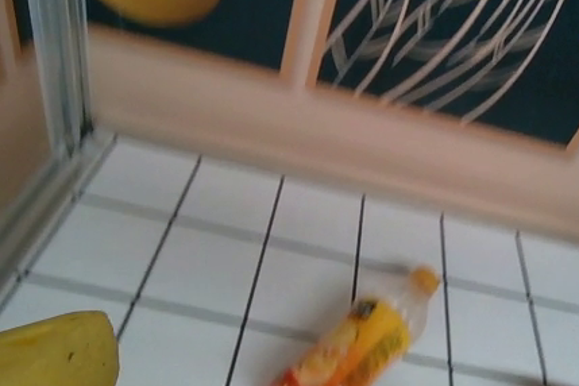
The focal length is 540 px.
Please say distance from gripper finger tip until the orange bottle. The gap is 35.4 cm.
